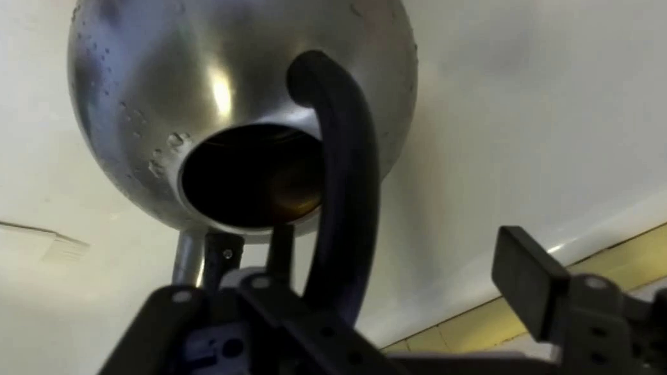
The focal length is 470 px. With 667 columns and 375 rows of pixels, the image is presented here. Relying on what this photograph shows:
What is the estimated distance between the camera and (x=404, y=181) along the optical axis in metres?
0.362

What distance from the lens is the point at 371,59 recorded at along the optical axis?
7.61 inches

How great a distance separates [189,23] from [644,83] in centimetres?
26.6

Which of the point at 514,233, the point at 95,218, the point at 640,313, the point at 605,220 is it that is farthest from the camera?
the point at 95,218

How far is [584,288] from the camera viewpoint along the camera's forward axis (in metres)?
0.121

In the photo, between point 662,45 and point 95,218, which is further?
point 95,218

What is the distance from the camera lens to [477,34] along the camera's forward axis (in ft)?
1.082

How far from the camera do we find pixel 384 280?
33.4cm

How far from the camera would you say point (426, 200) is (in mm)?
345

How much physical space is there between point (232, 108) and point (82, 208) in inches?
10.84

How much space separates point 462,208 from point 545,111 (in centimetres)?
8.4

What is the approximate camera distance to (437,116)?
35.8 centimetres

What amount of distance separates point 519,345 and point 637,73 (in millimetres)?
180

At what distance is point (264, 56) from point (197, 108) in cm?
3.3

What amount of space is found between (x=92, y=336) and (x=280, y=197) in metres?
0.381

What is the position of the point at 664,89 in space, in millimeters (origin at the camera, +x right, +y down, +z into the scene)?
(190, -57, 284)

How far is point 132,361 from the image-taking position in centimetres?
8.8

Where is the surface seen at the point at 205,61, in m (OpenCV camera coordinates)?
(-0.047, -0.047, 0.173)

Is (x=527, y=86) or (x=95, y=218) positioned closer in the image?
(x=527, y=86)

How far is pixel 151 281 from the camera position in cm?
46.3

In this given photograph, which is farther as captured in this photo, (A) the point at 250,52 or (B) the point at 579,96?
(B) the point at 579,96

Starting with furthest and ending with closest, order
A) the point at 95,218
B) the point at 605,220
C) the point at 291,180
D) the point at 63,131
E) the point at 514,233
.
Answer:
the point at 95,218 → the point at 63,131 → the point at 605,220 → the point at 291,180 → the point at 514,233

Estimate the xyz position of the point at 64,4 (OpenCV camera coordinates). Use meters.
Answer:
(-0.156, -0.106, 0.268)
